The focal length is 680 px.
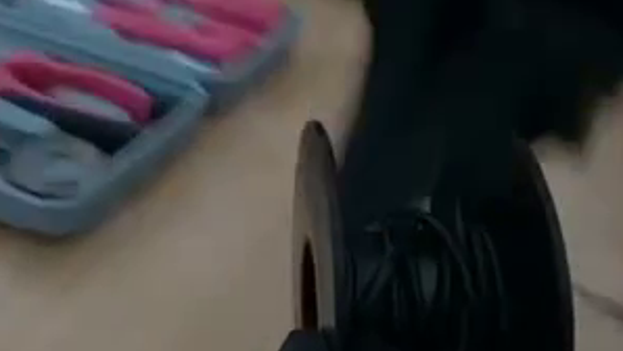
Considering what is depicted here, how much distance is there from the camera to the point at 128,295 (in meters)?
0.260

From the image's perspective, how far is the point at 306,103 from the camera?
0.402 m

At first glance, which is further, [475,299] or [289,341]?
[475,299]

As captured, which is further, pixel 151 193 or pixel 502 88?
pixel 151 193

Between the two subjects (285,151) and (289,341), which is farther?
(285,151)

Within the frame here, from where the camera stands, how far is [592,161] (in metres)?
0.393

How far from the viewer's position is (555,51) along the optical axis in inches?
6.19

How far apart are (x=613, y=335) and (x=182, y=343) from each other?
17.8 cm

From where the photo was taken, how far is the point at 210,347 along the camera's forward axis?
24.5 centimetres

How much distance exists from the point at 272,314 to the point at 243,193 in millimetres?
79

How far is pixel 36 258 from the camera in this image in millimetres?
270

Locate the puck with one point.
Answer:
(312, 314)

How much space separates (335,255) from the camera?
0.358 feet

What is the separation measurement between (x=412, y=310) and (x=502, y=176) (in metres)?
0.033

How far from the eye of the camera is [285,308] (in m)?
0.267

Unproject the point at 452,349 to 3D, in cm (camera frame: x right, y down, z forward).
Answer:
(2.6, 3.2, 12.4)

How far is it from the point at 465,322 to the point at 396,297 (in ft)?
0.047

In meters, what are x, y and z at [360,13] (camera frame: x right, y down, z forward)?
(0.036, -0.121, 0.526)
